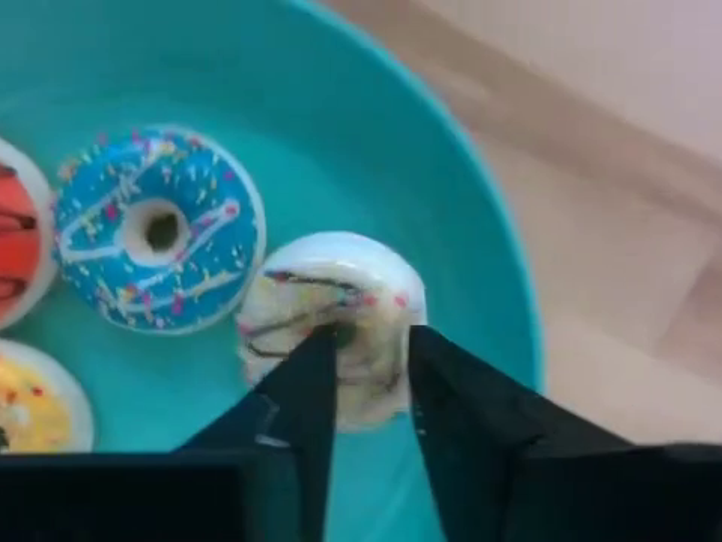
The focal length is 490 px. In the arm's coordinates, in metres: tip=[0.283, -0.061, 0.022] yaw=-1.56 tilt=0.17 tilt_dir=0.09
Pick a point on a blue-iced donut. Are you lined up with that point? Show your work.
Blue-iced donut: at (157, 228)
Going straight down, the gripper lands at: (382, 350)
Error right in the picture ≈ -0.054 m
Error up in the picture ≈ 0.026 m
Picture right, in the arm's axes = (cos(yaw), sin(yaw)) = (cos(-1.56), sin(-1.56)) = (0.011, -1.000)
Picture up, in the arm's axes = (-sin(yaw), cos(yaw)) = (1.000, 0.011)
Move = error right * picture right + error up * picture up = -0.054 * (0.011, -1.000) + 0.026 * (1.000, 0.011) = (0.025, 0.054) m
New position = tip + move = (0.283, -0.061) + (0.025, 0.054) = (0.308, -0.007) m
Distance to move = sqrt(0.025^2 + 0.054^2) = 0.060 m
Lined up (within 0.02 m)? 0.060 >= 0.02, so no
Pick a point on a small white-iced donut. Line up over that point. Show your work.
Small white-iced donut: at (306, 301)
Going straight down, the gripper lands at: (382, 350)
Error right in the picture ≈ -0.017 m
Error up in the picture ≈ 0.011 m
Picture right, in the arm's axes = (cos(yaw), sin(yaw)) = (cos(-1.56), sin(-1.56)) = (0.011, -1.000)
Picture up, in the arm's axes = (-sin(yaw), cos(yaw)) = (1.000, 0.011)
Move = error right * picture right + error up * picture up = -0.017 * (0.011, -1.000) + 0.011 * (1.000, 0.011) = (0.011, 0.017) m
New position = tip + move = (0.283, -0.061) + (0.011, 0.017) = (0.294, -0.044) m
Distance to move = sqrt(0.011^2 + 0.017^2) = 0.02025 m
Lined up to begin with (within 0.02 m)? 0.02025 >= 0.02, so no
